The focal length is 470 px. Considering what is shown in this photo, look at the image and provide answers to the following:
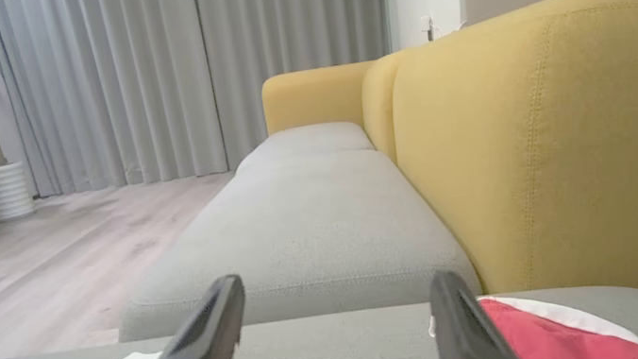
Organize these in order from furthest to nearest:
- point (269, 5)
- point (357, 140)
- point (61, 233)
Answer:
point (269, 5) → point (61, 233) → point (357, 140)

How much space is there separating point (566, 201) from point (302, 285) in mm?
370

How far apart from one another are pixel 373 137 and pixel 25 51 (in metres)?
3.10

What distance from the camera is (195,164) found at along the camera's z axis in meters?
3.95

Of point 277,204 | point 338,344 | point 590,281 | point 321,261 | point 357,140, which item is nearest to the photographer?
point 338,344

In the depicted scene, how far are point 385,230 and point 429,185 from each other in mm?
326

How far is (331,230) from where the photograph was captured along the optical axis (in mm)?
809

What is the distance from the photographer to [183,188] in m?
3.44

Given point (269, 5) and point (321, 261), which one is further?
point (269, 5)

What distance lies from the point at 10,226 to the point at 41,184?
1.07 m

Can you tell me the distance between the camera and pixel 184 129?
3.90m

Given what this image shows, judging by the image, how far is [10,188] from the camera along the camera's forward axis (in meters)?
3.16

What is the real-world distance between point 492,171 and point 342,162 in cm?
79.5

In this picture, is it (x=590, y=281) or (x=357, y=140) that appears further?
(x=357, y=140)

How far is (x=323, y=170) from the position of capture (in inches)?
52.69

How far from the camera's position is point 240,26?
12.342 feet

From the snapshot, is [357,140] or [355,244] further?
[357,140]

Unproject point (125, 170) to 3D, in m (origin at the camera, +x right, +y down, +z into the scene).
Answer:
(-1.615, -0.066, 3.962)

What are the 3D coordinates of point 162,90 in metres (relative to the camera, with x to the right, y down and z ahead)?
(-1.230, -0.690, 3.838)

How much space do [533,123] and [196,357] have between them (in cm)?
57.4

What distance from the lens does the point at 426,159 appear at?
1098 millimetres

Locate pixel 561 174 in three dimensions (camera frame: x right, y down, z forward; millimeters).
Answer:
(295, -6, 564)

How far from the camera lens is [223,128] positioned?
3908 millimetres
